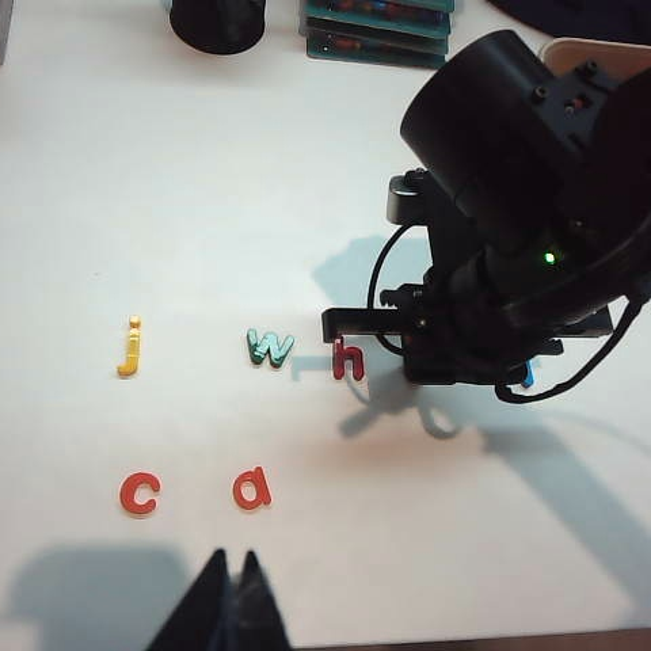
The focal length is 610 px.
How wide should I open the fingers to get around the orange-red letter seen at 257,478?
21 mm.

